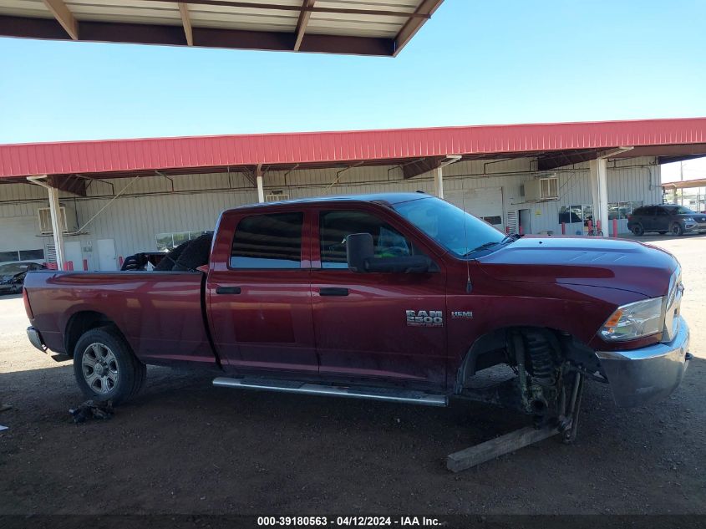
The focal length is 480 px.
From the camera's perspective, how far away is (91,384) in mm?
5066

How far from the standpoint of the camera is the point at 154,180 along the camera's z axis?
2503 centimetres

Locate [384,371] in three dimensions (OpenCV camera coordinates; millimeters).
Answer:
(246, 827, 3752)

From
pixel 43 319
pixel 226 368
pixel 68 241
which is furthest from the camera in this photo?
pixel 68 241

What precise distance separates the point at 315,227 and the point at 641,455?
2.92 meters

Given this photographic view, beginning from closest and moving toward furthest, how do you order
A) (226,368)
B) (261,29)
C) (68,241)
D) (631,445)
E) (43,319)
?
1. (631,445)
2. (226,368)
3. (43,319)
4. (261,29)
5. (68,241)

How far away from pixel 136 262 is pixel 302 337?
381 cm

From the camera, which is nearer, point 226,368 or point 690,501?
point 690,501

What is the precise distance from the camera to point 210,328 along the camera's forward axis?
4344 millimetres

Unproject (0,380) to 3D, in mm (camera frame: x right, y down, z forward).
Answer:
(-4536, 1494, 6238)

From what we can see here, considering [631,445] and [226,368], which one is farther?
[226,368]

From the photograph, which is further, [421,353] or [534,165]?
[534,165]

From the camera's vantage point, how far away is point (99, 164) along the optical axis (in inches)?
730

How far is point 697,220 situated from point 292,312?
2727cm

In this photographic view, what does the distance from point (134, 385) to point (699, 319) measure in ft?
23.8

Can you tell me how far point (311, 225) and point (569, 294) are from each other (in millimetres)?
2049

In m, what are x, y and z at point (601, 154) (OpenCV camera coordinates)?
(11.63, -5.15, 22.66)

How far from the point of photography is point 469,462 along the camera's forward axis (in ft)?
10.9

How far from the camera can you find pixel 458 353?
346cm

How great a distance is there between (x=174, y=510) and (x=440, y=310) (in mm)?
2170

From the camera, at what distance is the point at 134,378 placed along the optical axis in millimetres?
4941

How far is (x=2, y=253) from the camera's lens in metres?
24.3

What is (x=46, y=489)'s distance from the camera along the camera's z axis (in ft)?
11.2
